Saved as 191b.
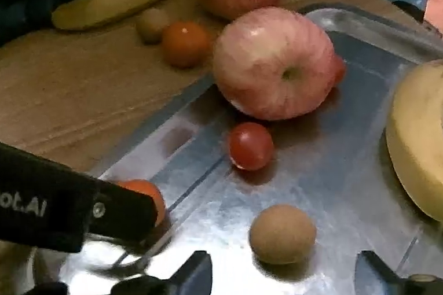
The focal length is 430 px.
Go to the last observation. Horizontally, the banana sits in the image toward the right.
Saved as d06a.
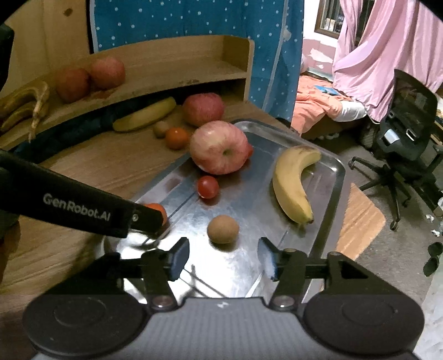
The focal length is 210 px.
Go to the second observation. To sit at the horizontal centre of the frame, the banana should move left.
